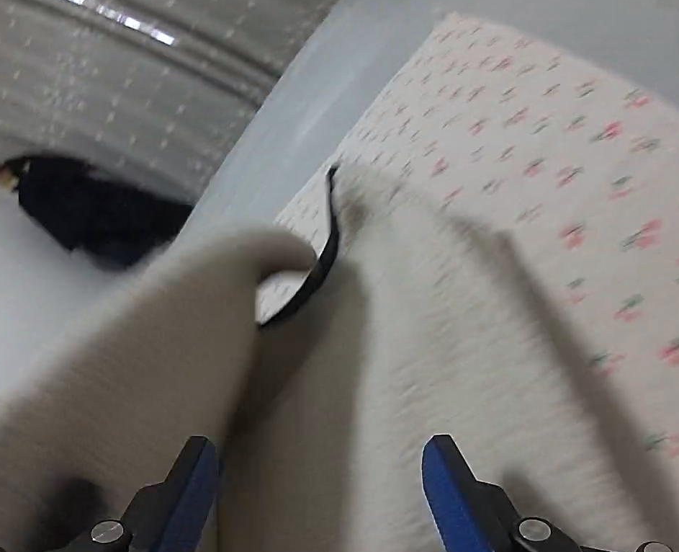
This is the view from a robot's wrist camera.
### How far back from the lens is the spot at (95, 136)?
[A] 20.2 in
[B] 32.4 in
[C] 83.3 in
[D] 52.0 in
C

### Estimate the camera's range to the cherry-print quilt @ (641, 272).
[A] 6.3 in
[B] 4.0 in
A

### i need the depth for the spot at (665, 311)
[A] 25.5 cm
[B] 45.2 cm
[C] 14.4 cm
C

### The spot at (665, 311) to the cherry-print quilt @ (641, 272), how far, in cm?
2.3 cm

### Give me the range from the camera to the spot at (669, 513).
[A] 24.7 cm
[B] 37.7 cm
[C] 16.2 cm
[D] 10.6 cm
D

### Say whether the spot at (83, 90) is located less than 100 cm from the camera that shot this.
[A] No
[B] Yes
A

